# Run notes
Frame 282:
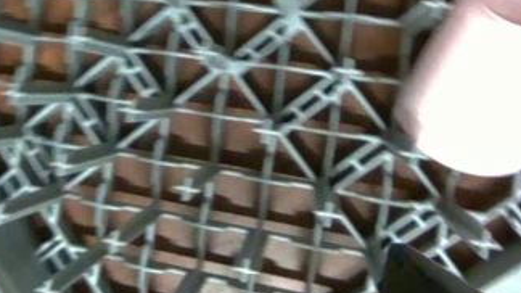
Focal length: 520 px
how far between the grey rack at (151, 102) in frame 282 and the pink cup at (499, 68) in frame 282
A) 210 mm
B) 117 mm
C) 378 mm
A
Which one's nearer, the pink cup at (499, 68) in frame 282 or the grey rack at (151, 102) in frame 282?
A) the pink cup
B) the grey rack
A
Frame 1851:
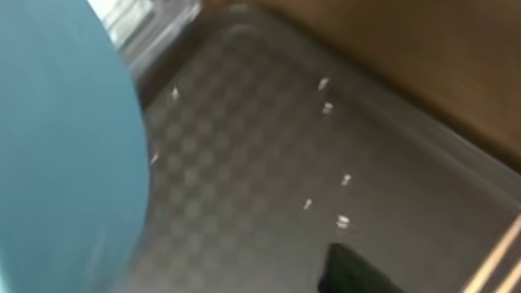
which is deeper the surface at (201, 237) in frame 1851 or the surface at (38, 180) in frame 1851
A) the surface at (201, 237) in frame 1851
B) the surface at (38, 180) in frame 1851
A
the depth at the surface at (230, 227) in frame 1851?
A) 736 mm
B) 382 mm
B
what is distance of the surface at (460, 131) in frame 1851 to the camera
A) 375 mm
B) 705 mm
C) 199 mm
A
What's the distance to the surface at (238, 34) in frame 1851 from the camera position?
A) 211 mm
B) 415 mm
B
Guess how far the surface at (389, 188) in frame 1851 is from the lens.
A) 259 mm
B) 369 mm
B
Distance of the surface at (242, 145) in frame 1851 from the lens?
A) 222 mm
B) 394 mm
B
